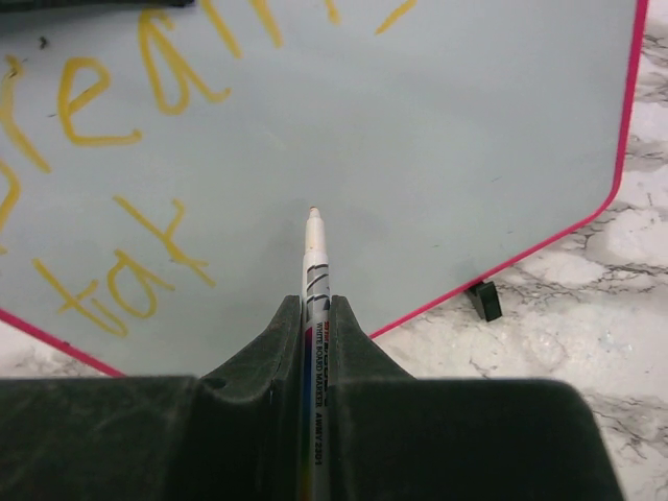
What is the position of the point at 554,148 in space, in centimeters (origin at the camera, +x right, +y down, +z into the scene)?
(13.0, -6.2, 24.3)

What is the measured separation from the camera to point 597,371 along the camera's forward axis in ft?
0.976

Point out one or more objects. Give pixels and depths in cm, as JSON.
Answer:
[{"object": "black clip", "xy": [483, 300], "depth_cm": 29.0}, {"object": "white marker", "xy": [315, 266], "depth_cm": 15.1}]

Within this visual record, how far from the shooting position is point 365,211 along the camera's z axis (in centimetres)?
22.5

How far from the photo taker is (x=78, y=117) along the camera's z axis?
5.88 inches

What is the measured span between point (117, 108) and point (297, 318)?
0.107m

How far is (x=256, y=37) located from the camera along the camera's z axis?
0.152 metres

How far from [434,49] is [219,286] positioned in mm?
159

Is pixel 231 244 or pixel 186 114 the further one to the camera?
pixel 231 244

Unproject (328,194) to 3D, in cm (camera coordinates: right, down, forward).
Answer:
(-0.4, -3.0, 20.9)

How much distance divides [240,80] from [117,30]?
0.044 meters

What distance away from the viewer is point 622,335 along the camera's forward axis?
0.983 ft

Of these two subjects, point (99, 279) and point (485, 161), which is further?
point (485, 161)

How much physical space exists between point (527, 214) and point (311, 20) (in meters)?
0.194

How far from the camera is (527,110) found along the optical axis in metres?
0.217

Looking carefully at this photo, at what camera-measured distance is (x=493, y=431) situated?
1.27 inches

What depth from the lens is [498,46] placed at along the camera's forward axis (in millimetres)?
187

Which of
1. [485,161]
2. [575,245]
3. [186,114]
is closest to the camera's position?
[186,114]
